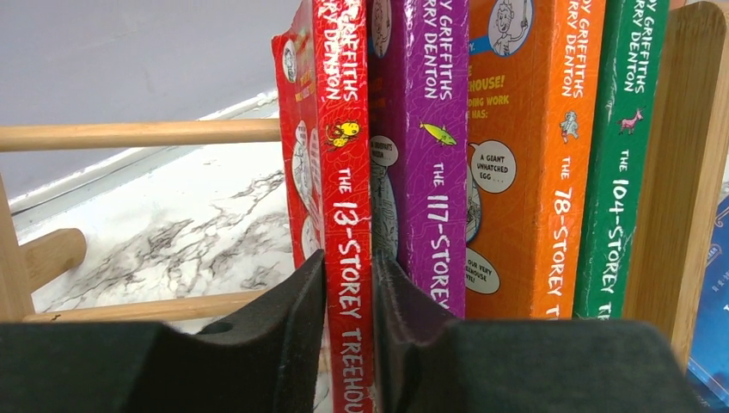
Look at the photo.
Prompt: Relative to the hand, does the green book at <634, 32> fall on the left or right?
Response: Right.

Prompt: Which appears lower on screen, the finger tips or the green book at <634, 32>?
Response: The finger tips.

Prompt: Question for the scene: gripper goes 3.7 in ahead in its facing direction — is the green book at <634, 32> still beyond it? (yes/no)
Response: No.

